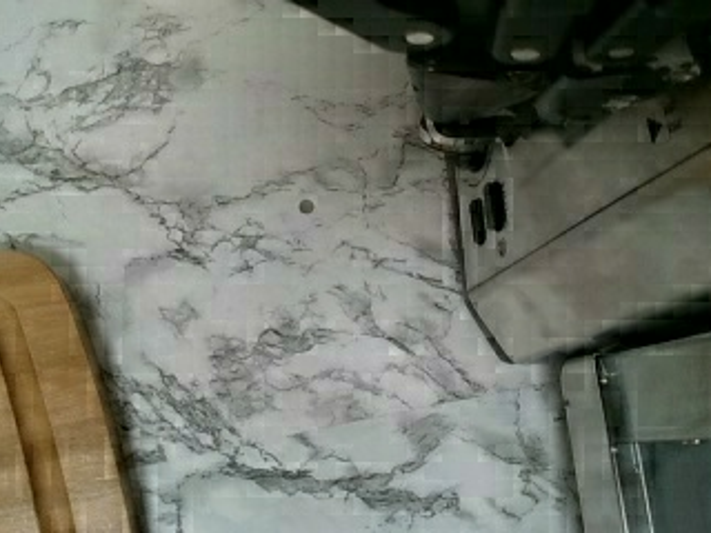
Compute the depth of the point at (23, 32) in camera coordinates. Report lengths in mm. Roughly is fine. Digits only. 273
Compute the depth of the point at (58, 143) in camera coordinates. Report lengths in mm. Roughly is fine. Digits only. 264
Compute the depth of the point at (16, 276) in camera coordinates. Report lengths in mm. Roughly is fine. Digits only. 231
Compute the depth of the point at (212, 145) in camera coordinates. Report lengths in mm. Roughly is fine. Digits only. 275
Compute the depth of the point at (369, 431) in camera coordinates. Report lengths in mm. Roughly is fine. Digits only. 257
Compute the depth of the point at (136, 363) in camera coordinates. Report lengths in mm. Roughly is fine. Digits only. 249
